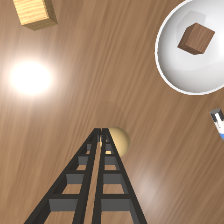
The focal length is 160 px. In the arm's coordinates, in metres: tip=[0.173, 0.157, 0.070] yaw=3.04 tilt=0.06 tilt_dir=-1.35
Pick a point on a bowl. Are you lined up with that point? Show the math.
Bowl: at (217, 54)
Spot straight below the gripper: (106, 107)
Offset right in the picture ≈ 0.143 m
Offset up in the picture ≈ 0.073 m
Picture right, in the arm's axes = (cos(yaw), sin(yaw)) = (cos(3.04), sin(3.04)) = (-0.995, 0.101)
Picture up, in the arm's axes = (-sin(yaw), cos(yaw)) = (-0.101, -0.995)
Move = offset right × picture right + offset up × picture up = 0.143 × (-0.995, 0.101) + 0.073 × (-0.101, -0.995) = (-0.150, -0.058) m
Goal = tip + move = (0.173, 0.157) + (-0.150, -0.058) = (0.023, 0.099) m
Length of the move = √((-0.150)² + (-0.058)²) = 0.161 m
Lined up (within 0.02 m)? 0.161 ≥ 0.02, so no
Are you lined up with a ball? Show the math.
Ball: at (119, 140)
Spot straight below the gripper: (106, 107)
Offset right in the picture ≈ 0.018 m
Offset up in the picture ≈ -0.033 m
Picture right, in the arm's axes = (cos(yaw), sin(yaw)) = (cos(3.04), sin(3.04)) = (-0.995, 0.101)
Picture up, in the arm's axes = (-sin(yaw), cos(yaw)) = (-0.101, -0.995)
Move = offset right × picture right + offset up × picture up = 0.018 × (-0.995, 0.101) + (-0.033) × (-0.101, -0.995) = (-0.015, 0.035) m
Goal = tip + move = (0.173, 0.157) + (-0.015, 0.035) = (0.158, 0.192) m
Length of the move = √((-0.015)² + 0.035²) = 0.038 m
Lined up (within 0.02 m)? 0.038 ≥ 0.02, so no
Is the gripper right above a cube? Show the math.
Cube: at (36, 13)
Spot straight below the gripper: (106, 107)
Offset right in the picture ≈ -0.074 m
Offset up in the picture ≈ 0.111 m
Picture right, in the arm's axes = (cos(yaw), sin(yaw)) = (cos(3.04), sin(3.04)) = (-0.995, 0.101)
Picture up, in the arm's axes = (-sin(yaw), cos(yaw)) = (-0.101, -0.995)
Move = offset right × picture right + offset up × picture up = -0.074 × (-0.995, 0.101) + 0.111 × (-0.101, -0.995) = (0.062, -0.118) m
Goal = tip + move = (0.173, 0.157) + (0.062, -0.118) = (0.235, 0.039) m
Length of the move = √(0.062² + (-0.118)²) = 0.133 m
Lined up (within 0.02 m)? 0.133 ≥ 0.02, so no
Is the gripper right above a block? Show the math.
Block: at (196, 39)
Spot straight below the gripper: (106, 107)
Offset right in the picture ≈ 0.103 m
Offset up in the picture ≈ 0.087 m
Picture right, in the arm's axes = (cos(yaw), sin(yaw)) = (cos(3.04), sin(3.04)) = (-0.995, 0.101)
Picture up, in the arm's axes = (-sin(yaw), cos(yaw)) = (-0.101, -0.995)
Move = offset right × picture right + offset up × picture up = 0.103 × (-0.995, 0.101) + 0.087 × (-0.101, -0.995) = (-0.111, -0.076) m
Goal = tip + move = (0.173, 0.157) + (-0.111, -0.076) = (0.062, 0.081) m
Length of the move = √((-0.111)² + (-0.076)²) = 0.135 m
Lined up (within 0.02 m)? 0.135 ≥ 0.02, so no
